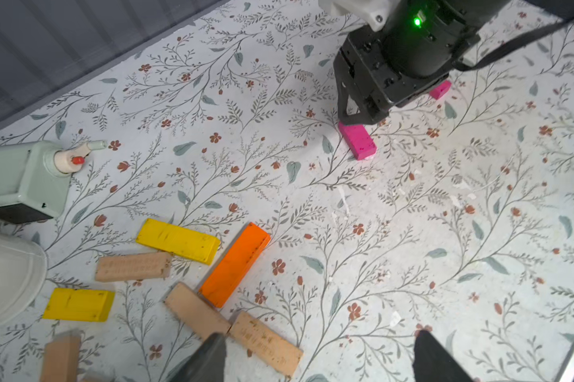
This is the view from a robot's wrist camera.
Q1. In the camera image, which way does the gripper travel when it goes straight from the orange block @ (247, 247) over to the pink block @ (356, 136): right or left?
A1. Right.

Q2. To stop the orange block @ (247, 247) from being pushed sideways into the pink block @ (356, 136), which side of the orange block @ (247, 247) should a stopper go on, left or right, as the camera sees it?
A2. Right.

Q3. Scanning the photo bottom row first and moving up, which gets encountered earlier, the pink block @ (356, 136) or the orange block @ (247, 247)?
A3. The orange block.

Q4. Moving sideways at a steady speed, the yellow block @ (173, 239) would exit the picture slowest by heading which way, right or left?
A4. Right.

